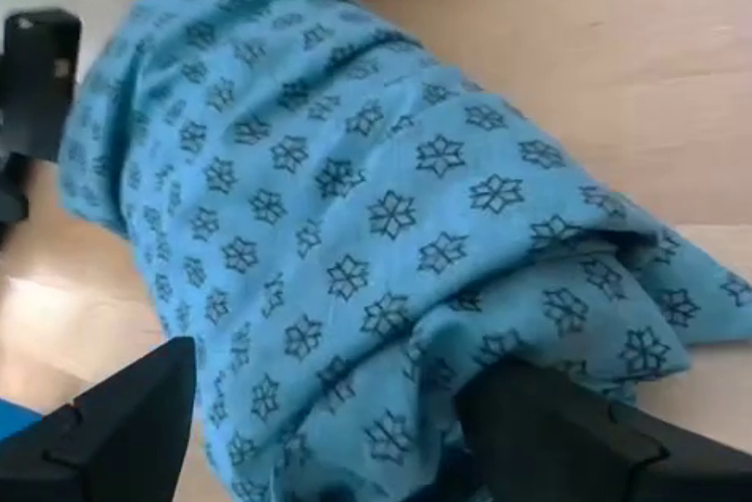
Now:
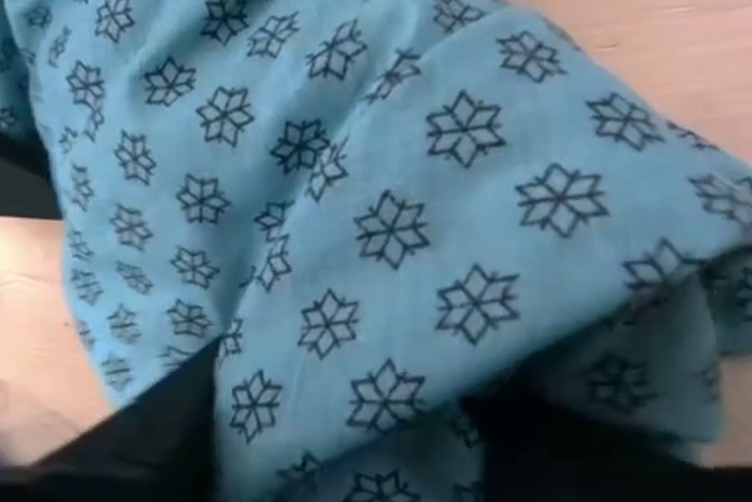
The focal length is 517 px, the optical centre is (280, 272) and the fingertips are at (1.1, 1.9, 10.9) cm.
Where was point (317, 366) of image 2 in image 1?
[343, 305]
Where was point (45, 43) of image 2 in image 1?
[161, 109]
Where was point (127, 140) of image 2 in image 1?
[217, 163]
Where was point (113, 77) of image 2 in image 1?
[213, 127]
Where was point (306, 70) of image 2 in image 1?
[344, 128]
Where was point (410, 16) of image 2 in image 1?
[410, 96]
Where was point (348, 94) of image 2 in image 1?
[369, 144]
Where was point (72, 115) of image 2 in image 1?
[176, 156]
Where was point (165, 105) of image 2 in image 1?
[249, 144]
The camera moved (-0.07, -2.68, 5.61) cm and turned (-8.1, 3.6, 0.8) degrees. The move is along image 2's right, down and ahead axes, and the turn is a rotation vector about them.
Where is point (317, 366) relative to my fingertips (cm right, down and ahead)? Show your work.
Same point in image 1: (343, 305)
Lens distortion: small
Corrected for the turn = (343, 305) rotated by (8.1, -3.6, -0.8) degrees = (310, 231)
Shift in y = 231 - 366 = -135 px
Pixels from centre = 231 - 272 = -41 px
Depth = (focal length · move down - pixels from centre · move ahead) / shift = (517 · (-2.68) - (-41) · 5.61) / (-135) = (-1385.56 - (-230.01)) / (-135) = -1155.55 / (-135) = 8.6 cm
Right of the camera = (x - centre x) · depth / focal length = (317 - 280) · 8.6 / 517 = 0.6 cm
Down from the camera = (y - centre y) · depth / focal length = (366 - 272) · 8.6 / 517 = 1.6 cm
Offset = (right, down, depth) - fingertips = (0.6, 1.6, 8.6) - (1.1, 1.9, 10.9) = (-0.5, -0.3, -2.3) cm
Between the fingers? maybe
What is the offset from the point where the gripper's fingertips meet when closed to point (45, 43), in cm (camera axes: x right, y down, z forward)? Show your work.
Same point in image 1: (161, 109)
Lens distortion: small
Corrected for the turn = (161, 109) rotated by (8.1, -3.6, -0.8) degrees = (115, 23)
Shift in x = 115 - 45 = 70 px
Pixels from centre = 115 - 280 = -165 px
Depth = (focal length · move right - pixels from centre · move ahead) / shift = (517 · (-0.07) - (-165) · 5.61) / 70 = (-36.19 - (-925.65)) / 70 = 889.46 / 70 = 12.7 cm
Right of the camera = (x - centre x) · depth / focal length = (45 - 280) · 12.7 / 517 = -5.8 cm
Down from the camera = (y - centre y) · depth / focal length = (43 - 272) · 12.7 / 517 = -5.6 cm
Offset = (right, down, depth) - fingertips = (-5.8, -5.6, 12.7) - (1.1, 1.9, 10.9) = (-6.9, -7.5, 1.8) cm
Between the fingers? no
